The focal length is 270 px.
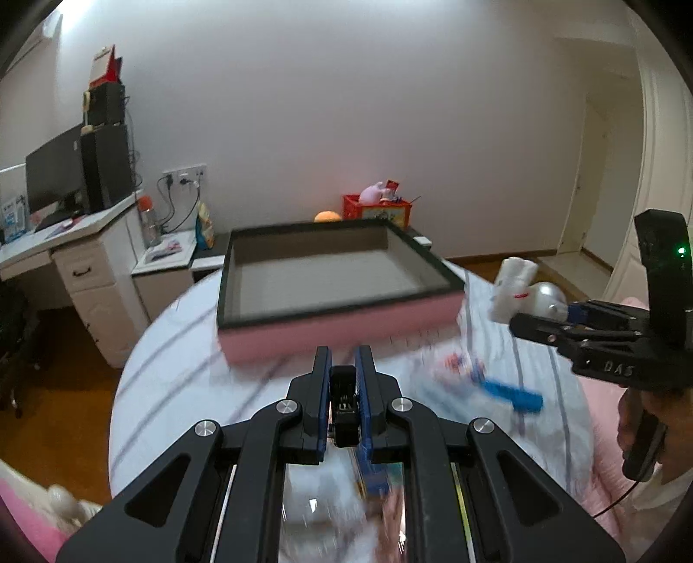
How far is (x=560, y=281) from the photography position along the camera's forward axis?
1.891 metres

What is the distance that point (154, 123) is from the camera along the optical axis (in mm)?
893

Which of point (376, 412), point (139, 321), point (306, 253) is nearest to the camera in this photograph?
point (376, 412)

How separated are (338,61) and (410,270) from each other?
1276 millimetres

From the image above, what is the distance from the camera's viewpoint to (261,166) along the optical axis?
1.217m

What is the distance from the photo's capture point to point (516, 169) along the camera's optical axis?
167.6cm

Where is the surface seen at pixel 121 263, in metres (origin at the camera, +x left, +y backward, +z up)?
(0.901, -0.827, 0.091)

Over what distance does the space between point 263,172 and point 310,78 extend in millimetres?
553

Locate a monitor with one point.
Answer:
(56, 173)

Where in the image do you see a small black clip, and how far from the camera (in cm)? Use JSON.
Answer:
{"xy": [344, 403], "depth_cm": 9.4}

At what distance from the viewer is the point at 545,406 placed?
0.198m

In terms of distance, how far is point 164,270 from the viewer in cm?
95.3

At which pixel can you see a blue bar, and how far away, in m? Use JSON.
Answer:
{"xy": [513, 394], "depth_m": 0.207}

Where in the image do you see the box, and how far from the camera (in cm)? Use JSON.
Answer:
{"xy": [347, 329], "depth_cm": 26.8}

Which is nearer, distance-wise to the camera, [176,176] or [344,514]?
[344,514]

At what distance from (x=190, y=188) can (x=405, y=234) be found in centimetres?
119.5

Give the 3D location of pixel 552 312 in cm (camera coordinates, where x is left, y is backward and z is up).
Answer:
(-15.2, -14.6, -2.0)

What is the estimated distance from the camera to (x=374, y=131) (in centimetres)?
127.8

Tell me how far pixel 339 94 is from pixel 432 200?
0.897 m

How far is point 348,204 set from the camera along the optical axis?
138.4 centimetres

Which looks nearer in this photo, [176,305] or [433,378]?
[433,378]
